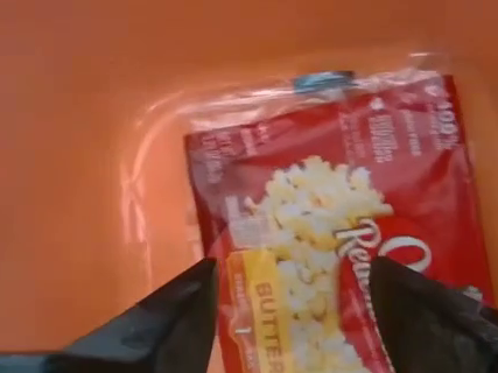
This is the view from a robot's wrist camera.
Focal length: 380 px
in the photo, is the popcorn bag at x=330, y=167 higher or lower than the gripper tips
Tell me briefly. In the photo, the popcorn bag at x=330, y=167 appears higher than the gripper tips.
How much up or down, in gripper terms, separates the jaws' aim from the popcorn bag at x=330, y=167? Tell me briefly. About 1.0in up.
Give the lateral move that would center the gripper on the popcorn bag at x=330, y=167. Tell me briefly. Close to 0.6in to the right.
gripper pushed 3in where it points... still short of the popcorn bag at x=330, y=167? No.
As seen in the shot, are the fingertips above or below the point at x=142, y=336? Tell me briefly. In the shot, the fingertips are above the point at x=142, y=336.
